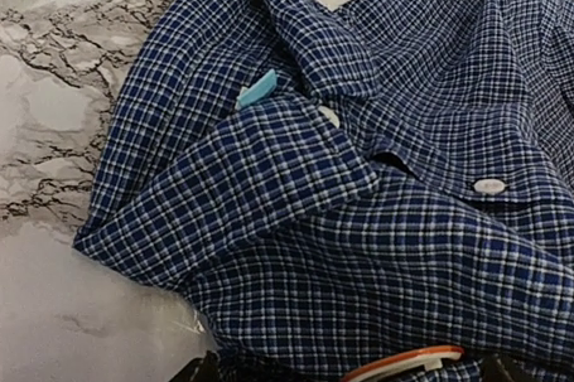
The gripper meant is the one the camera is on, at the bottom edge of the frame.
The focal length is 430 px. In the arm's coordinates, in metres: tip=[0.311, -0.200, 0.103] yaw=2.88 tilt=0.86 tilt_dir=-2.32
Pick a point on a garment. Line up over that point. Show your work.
Garment: at (333, 248)
Going straight down, the gripper lands at: (274, 350)
Error right in the image ~ 0.013 m
Error up in the image ~ 0.037 m
Image right, in the arm's axes = (cos(yaw), sin(yaw)) = (cos(2.88), sin(2.88)) = (-0.966, 0.259)
Image up, in the arm's axes = (-sin(yaw), cos(yaw)) = (-0.259, -0.966)
Move = error right * image right + error up * image up = 0.013 * (-0.966, 0.259) + 0.037 * (-0.259, -0.966) = (-0.022, -0.032) m
Target = tip + move = (0.311, -0.200) + (-0.022, -0.032) = (0.289, -0.232) m
Distance to move = sqrt((-0.022)**2 + (-0.032)**2) = 0.039 m
Already lined up (within 0.02 m)? 0.039 >= 0.02, so no
